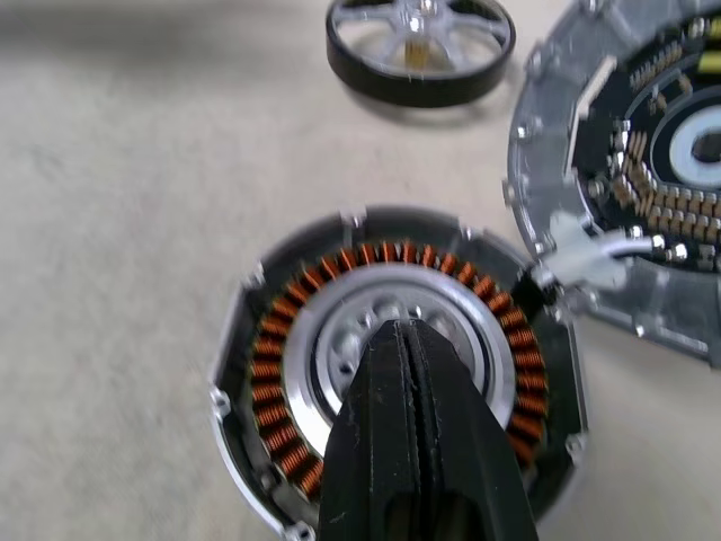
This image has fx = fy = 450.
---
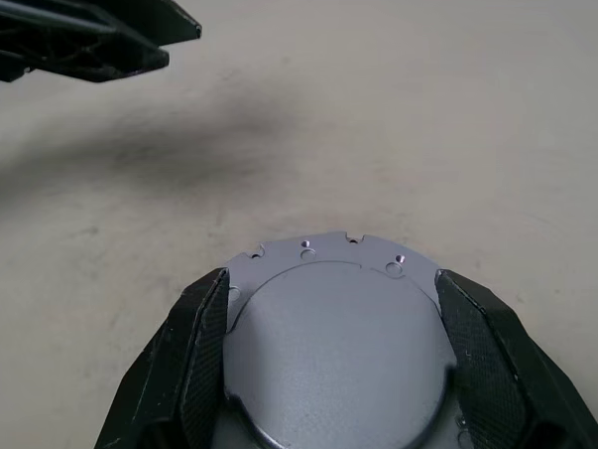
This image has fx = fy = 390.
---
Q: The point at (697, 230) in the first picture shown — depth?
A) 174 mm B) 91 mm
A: B) 91 mm
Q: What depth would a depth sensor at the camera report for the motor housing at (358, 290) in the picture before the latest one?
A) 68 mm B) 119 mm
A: B) 119 mm
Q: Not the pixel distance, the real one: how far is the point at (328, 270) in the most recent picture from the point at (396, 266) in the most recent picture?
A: 20 mm
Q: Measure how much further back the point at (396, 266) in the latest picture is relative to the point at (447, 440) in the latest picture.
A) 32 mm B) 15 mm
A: A) 32 mm
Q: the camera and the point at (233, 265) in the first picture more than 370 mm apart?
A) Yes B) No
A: B) No
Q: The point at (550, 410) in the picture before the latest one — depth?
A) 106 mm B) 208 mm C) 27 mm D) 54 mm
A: A) 106 mm
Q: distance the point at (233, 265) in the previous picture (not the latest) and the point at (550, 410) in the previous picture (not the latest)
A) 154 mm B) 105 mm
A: B) 105 mm
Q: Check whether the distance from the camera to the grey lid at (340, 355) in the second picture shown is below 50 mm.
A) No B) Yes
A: A) No
